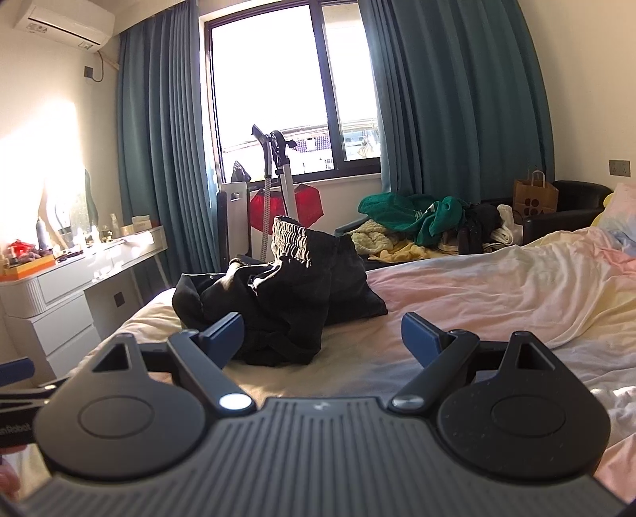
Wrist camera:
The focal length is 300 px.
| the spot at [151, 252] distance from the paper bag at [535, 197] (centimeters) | 235.0 |
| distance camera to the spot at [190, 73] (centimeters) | 164.0 |
